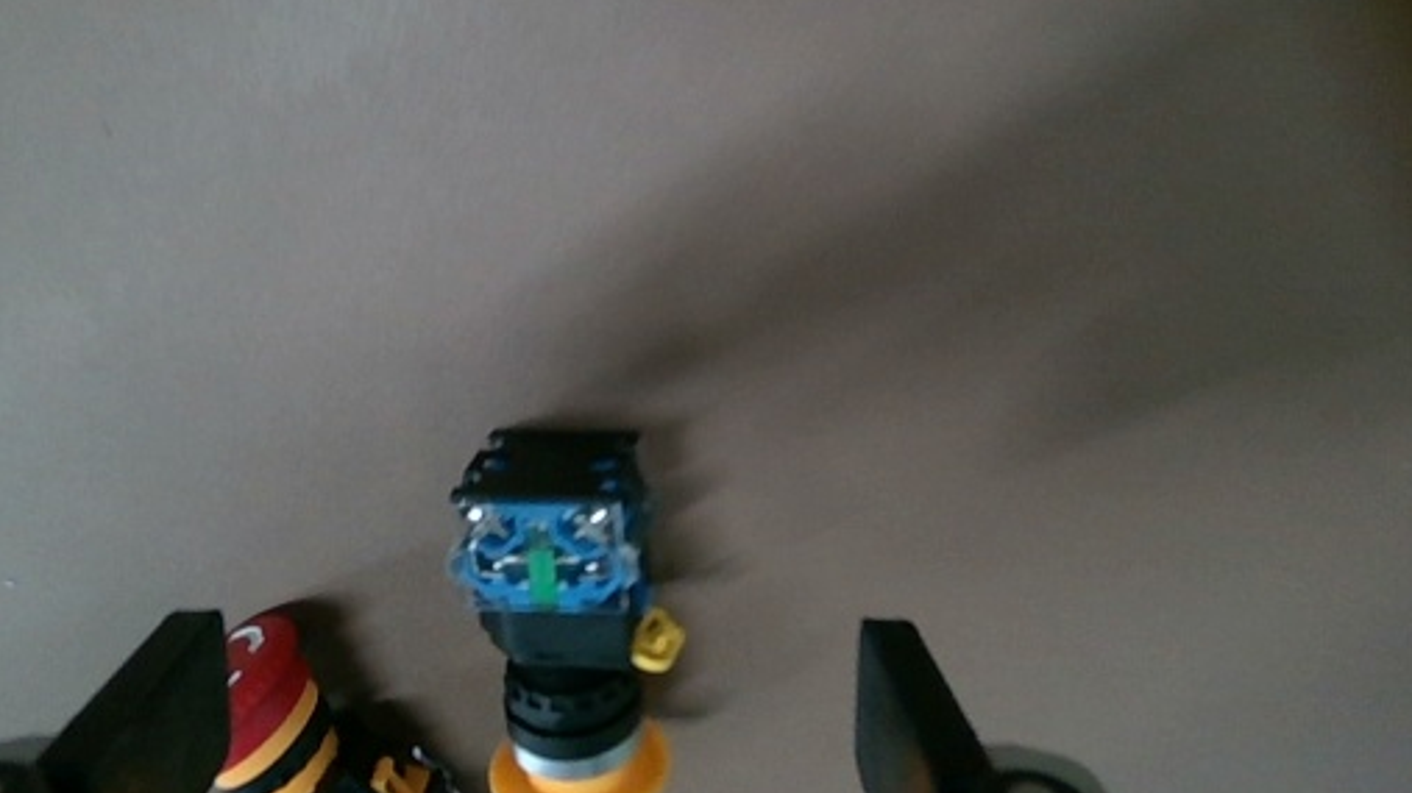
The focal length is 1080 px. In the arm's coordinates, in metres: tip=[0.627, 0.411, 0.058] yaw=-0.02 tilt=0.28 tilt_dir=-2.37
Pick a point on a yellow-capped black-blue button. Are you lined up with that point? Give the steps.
Yellow-capped black-blue button: at (555, 613)
Where the gripper would land: (597, 530)
Offset right in the picture ~ -0.008 m
Offset up in the picture ~ -0.018 m
Picture right, in the arm's axes = (cos(yaw), sin(yaw)) = (cos(-0.02), sin(-0.02)) = (1.000, -0.020)
Picture up, in the arm's axes = (-sin(yaw), cos(yaw)) = (0.020, 1.000)
Move = offset right * picture right + offset up * picture up = -0.008 * (1.000, -0.020) + (-0.018) * (0.020, 1.000) = (-0.008, -0.018) m
New position = tip + move = (0.627, 0.411) + (-0.008, -0.018) = (0.619, 0.393) m
Length of the move = sqrt((-0.008)**2 + (-0.018)**2) = 0.01970 m
Lined up (within 0.02 m)? 0.01970 < 0.02, so yes
